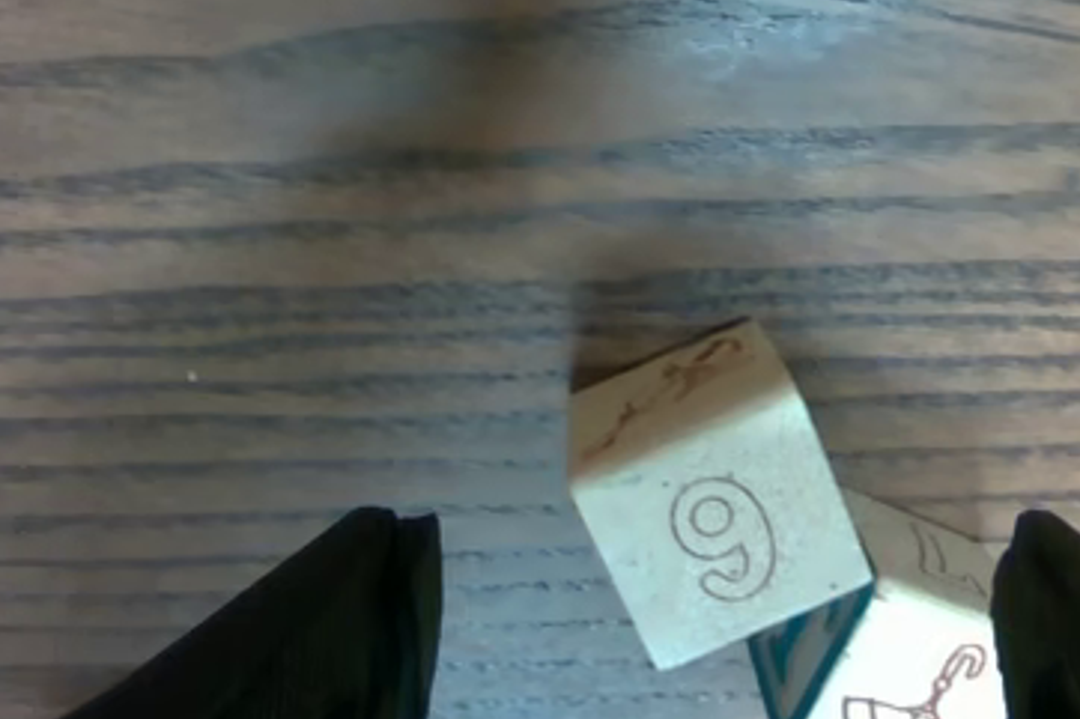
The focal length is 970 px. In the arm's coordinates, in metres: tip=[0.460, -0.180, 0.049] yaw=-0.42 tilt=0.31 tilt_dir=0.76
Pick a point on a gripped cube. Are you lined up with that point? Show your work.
Gripped cube: at (702, 487)
Where the gripper would land: (652, 472)
Gap right in the image ≈ 0.006 m
Gap up in the image ≈ -0.002 m
Image right, in the arm's axes = (cos(yaw), sin(yaw)) = (cos(-0.42), sin(-0.42)) = (0.913, -0.408)
Image up, in the arm's axes = (-sin(yaw), cos(yaw)) = (0.408, 0.913)
Move = gap right × image right + gap up × image up = 0.006 × (0.913, -0.408) + (-0.002) × (0.408, 0.913) = (0.005, -0.004) m
Target = tip + move = (0.460, -0.180) + (0.005, -0.004) = (0.465, -0.184) m
Distance to move = √(0.005² + (-0.004)²) = 0.006 m
Lined up (within 0.02 m)? 0.006 < 0.02, so yes
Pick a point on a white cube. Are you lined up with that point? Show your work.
White cube: at (881, 687)
Where the gripper would land: (652, 472)
Gap right in the image ≈ 0.030 m
Gap up in the image ≈ -0.031 m
Image right, in the arm's axes = (cos(yaw), sin(yaw)) = (cos(-0.42), sin(-0.42)) = (0.913, -0.408)
Image up, in the arm's axes = (-sin(yaw), cos(yaw)) = (0.408, 0.913)
Move = gap right × image right + gap up × image up = 0.030 × (0.913, -0.408) + (-0.031) × (0.408, 0.913) = (0.015, -0.041) m
Target = tip + move = (0.460, -0.180) + (0.015, -0.041) = (0.475, -0.221) m
Distance to move = √(0.015² + (-0.041)²) = 0.044 m
Lined up (within 0.02 m)? 0.044 ≥ 0.02, so no
